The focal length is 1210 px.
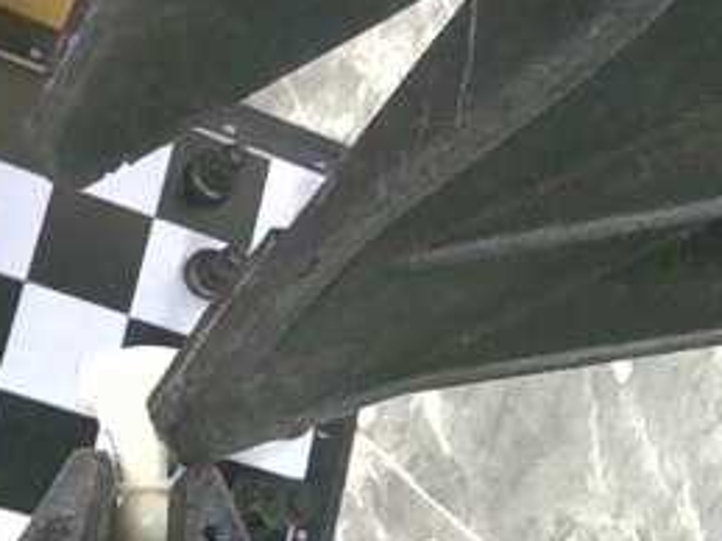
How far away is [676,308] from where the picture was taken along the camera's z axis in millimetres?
144

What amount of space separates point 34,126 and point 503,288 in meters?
0.069

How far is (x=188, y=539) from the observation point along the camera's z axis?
11.0cm

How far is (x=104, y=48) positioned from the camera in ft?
0.516

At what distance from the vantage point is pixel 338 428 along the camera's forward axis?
0.369 m

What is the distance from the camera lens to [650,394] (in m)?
0.449

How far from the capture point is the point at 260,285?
0.415 feet

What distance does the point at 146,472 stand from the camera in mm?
134

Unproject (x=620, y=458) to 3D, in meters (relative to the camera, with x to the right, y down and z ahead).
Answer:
(0.090, 0.067, 0.435)

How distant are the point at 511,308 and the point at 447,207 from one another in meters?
0.022

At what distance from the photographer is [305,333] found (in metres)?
0.132

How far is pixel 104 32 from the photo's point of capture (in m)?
0.156

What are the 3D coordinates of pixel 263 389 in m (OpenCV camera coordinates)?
(-0.011, 0.013, 0.134)

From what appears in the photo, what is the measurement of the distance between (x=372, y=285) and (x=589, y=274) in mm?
29

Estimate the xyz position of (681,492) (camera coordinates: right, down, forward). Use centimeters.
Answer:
(11.3, 8.0, 44.5)

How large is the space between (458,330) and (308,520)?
22.6 cm
